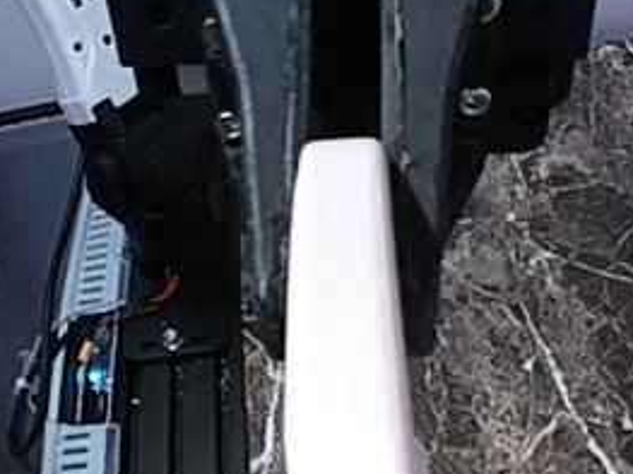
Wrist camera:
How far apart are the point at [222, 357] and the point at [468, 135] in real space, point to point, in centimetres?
roughly 39.4 cm
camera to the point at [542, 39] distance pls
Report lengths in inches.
roughly 6.7 in
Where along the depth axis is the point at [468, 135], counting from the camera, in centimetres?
roughly 15.6 cm
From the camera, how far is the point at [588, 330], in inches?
roughly 19.5 in
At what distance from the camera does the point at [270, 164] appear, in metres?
roughly 0.110 m
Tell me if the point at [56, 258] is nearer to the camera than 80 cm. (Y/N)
Y
